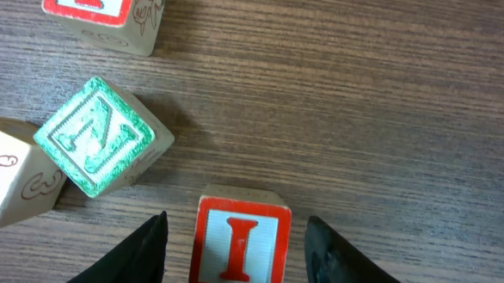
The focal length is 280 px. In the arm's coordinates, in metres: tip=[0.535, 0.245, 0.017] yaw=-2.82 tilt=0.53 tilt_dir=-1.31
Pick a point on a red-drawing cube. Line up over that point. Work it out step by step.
Red-drawing cube: pixel (243, 214)
Going straight down, the gripper lands at: (235, 229)
Error right in the picture ≈ 0.002 m
Error up in the picture ≈ 0.007 m
Picture right, in the arm's axes = (cos(yaw), sin(yaw)) = (cos(-2.82), sin(-2.82)) = (-0.949, -0.316)
Picture up, in the arm's axes = (-sin(yaw), cos(yaw)) = (0.316, -0.949)
Move = error right * picture right + error up * picture up = 0.002 * (-0.949, -0.316) + 0.007 * (0.316, -0.949) = (0.000, -0.007) m
Target = tip + move = (0.535, 0.245) + (0.000, -0.007) = (0.535, 0.238) m
Distance to move = sqrt(0.000^2 + (-0.007)^2) = 0.007 m
Lined up before the move (within 0.02 m)? 0.007 < 0.02, so yes
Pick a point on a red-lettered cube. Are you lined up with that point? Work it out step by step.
Red-lettered cube: pixel (107, 4)
Going straight down, the gripper lands at: (235, 229)
Error right in the picture ≈ -0.044 m
Error up in the picture ≈ 0.076 m
Picture right, in the arm's axes = (cos(yaw), sin(yaw)) = (cos(-2.82), sin(-2.82)) = (-0.949, -0.316)
Picture up, in the arm's axes = (-sin(yaw), cos(yaw)) = (0.316, -0.949)
Move = error right * picture right + error up * picture up = -0.044 * (-0.949, -0.316) + 0.076 * (0.316, -0.949) = (0.066, -0.058) m
Target = tip + move = (0.535, 0.245) + (0.066, -0.058) = (0.601, 0.187) m
Distance to move = sqrt(0.066^2 + (-0.058)^2) = 0.088 m
Lined up (within 0.02 m)? 0.088 >= 0.02, so no
